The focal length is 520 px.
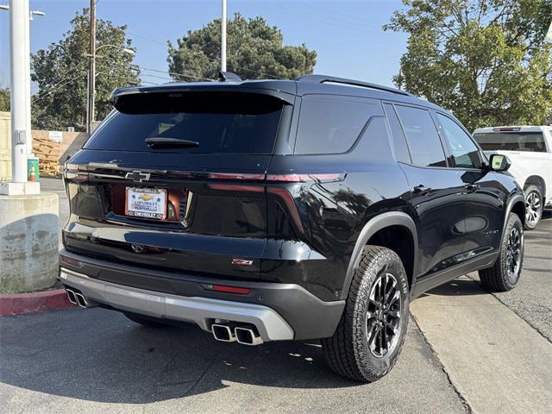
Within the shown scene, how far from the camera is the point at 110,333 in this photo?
4.27 m

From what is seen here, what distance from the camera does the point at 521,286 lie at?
19.4 feet

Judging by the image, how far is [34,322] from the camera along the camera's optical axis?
453 centimetres

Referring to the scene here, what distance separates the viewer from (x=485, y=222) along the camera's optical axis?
4.89 meters

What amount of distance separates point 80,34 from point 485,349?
36.0 metres

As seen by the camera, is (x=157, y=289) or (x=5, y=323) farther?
(x=5, y=323)

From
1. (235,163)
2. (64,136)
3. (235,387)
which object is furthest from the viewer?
(64,136)

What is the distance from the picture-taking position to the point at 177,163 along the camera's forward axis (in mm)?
2943

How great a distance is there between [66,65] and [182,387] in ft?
121

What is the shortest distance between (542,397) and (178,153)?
8.85 ft

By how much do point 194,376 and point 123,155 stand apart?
152cm

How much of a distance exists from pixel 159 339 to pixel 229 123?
79.8 inches

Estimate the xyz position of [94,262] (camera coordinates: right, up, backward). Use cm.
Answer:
(-112, -34, -321)

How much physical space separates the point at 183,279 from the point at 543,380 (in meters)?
2.50

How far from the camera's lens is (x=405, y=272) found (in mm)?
3691

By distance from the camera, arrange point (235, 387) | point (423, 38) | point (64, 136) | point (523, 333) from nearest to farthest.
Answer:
point (235, 387) < point (523, 333) < point (423, 38) < point (64, 136)

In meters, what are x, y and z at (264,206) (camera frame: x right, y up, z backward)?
(-0.06, 0.00, -2.72)

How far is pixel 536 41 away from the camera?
1630 centimetres

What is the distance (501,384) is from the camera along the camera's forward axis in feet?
11.2

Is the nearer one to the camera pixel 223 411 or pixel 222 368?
pixel 223 411

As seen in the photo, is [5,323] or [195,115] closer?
[195,115]

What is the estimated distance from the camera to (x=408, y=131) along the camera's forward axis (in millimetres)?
3973

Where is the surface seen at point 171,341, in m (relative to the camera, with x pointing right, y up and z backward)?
(-0.83, -1.06, -4.12)
